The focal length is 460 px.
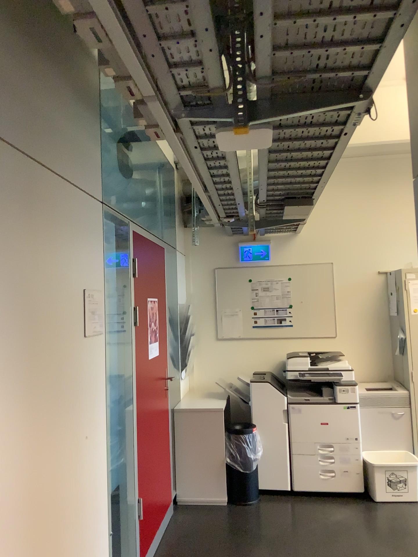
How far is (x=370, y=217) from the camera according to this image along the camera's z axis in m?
4.66

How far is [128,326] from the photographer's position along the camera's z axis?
2.86m

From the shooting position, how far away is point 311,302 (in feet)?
15.3

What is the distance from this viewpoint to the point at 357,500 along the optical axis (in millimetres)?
3727

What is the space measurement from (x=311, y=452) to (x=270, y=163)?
262 cm

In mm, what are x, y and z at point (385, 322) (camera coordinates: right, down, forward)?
(1752, 490, 4578)

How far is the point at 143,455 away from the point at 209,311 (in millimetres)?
2018

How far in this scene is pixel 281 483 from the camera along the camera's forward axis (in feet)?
12.9

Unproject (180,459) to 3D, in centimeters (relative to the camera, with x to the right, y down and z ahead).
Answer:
(-23, 155, 385)

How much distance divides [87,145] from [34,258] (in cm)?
84

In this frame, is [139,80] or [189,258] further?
[189,258]

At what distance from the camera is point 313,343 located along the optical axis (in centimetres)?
464

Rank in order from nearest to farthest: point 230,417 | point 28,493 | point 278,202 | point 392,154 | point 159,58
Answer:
point 159,58
point 28,493
point 278,202
point 230,417
point 392,154

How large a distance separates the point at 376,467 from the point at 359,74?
332 centimetres

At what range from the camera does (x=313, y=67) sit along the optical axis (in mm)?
1408

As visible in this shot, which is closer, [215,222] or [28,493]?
[28,493]

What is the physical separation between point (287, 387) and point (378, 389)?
0.79 m

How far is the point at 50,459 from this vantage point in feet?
5.46

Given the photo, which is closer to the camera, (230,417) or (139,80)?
(139,80)

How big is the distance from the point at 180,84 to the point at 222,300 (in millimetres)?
3388

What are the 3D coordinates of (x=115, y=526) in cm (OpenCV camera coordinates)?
(-46, 125, 228)

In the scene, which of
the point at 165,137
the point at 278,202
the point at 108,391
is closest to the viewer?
the point at 165,137

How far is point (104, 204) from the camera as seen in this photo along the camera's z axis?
256 centimetres
